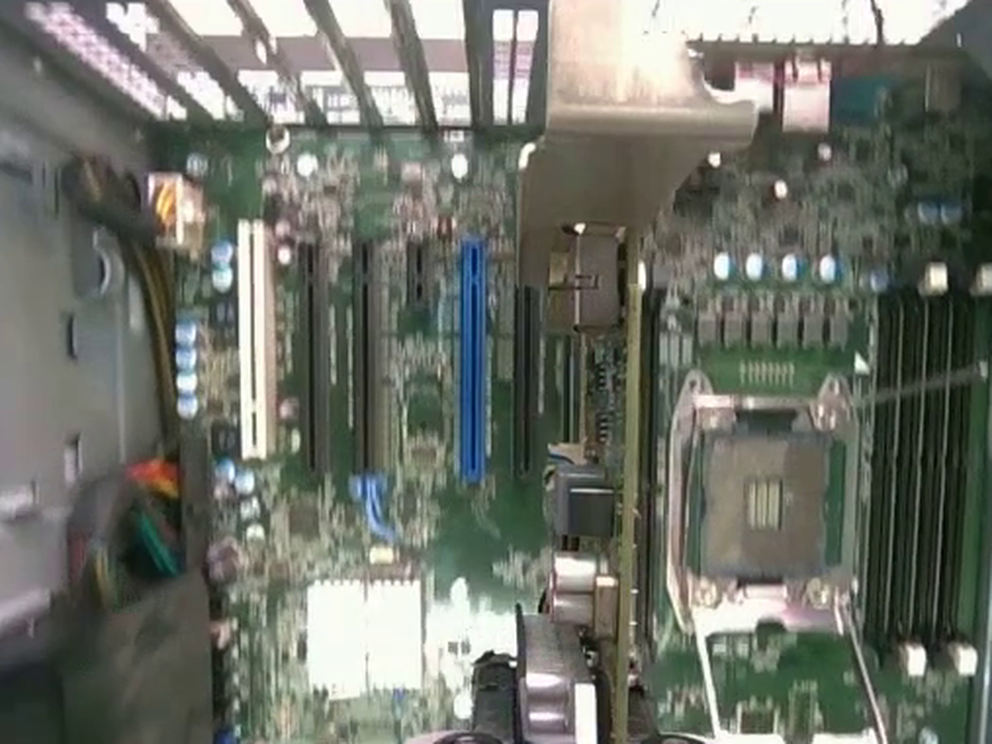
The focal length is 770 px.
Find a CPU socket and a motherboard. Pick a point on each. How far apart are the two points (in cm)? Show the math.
CPU socket: pixel (762, 468), depth ≈ 30.4 cm
Motherboard: pixel (409, 412), depth ≈ 30.1 cm
Offset across the image ≈ 14.0 cm
Depth offset = 30.4 − 30.1 = 0.3 cm
Total distance = √(offset across the image² + depth offset²) = √(14.0² + 0.3²) = 14.0 cm
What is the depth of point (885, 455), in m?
0.304
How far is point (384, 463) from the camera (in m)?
0.301
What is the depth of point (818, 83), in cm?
26.7
